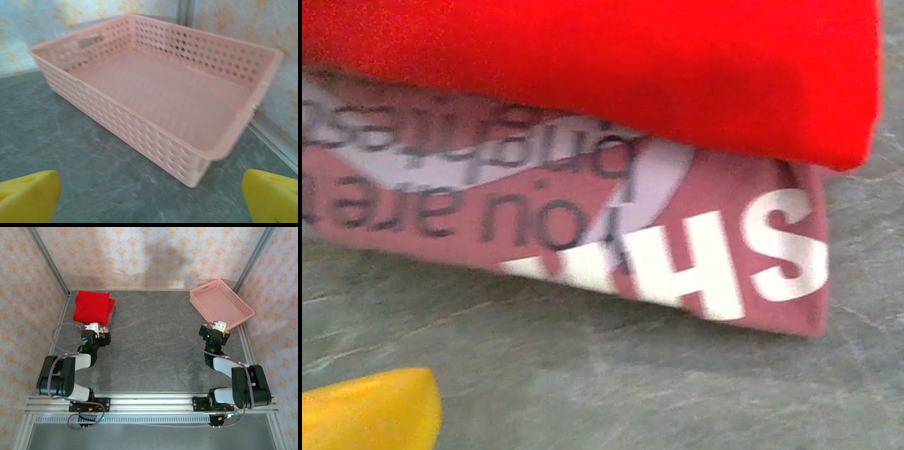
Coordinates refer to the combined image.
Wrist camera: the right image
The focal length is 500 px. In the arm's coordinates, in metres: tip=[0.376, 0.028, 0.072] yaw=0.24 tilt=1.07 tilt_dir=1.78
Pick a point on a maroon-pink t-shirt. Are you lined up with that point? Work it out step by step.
Maroon-pink t-shirt: pixel (569, 228)
Where the gripper would land if lowered straight down: (676, 435)
Offset right in the picture ≈ -0.029 m
Offset up in the picture ≈ 0.044 m
Picture right, in the arm's axes = (cos(yaw), sin(yaw)) = (cos(0.24), sin(0.24)) = (0.971, 0.238)
Picture up, in the arm's axes = (-sin(yaw), cos(yaw)) = (-0.238, 0.971)
Move = offset right × picture right + offset up × picture up = -0.029 × (0.971, 0.238) + 0.044 × (-0.238, 0.971) = (-0.039, 0.036) m
Target = tip + move = (0.376, 0.028) + (-0.039, 0.036) = (0.337, 0.064) m
Distance to move = √((-0.039)² + 0.036²) = 0.053 m
Lined up (within 0.02 m)? 0.053 ≥ 0.02, so no
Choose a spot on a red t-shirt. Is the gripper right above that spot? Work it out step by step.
Red t-shirt: pixel (595, 9)
Where the gripper would land if lowered straight down: (676, 435)
Offset right in the picture ≈ -0.020 m
Offset up in the picture ≈ 0.072 m
Picture right, in the arm's axes = (cos(yaw), sin(yaw)) = (cos(0.24), sin(0.24)) = (0.971, 0.238)
Picture up, in the arm's axes = (-sin(yaw), cos(yaw)) = (-0.238, 0.971)
Move = offset right × picture right + offset up × picture up = -0.020 × (0.971, 0.238) + 0.072 × (-0.238, 0.971) = (-0.037, 0.065) m
Target = tip + move = (0.376, 0.028) + (-0.037, 0.065) = (0.339, 0.093) m
Distance to move = √((-0.037)² + 0.065²) = 0.075 m
Lined up (within 0.02 m)? 0.075 ≥ 0.02, so no
